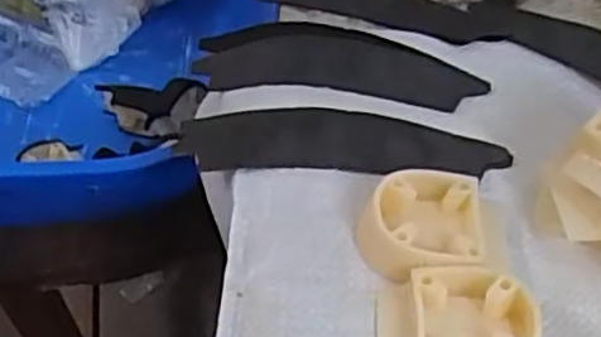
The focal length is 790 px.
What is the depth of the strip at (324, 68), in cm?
41.5
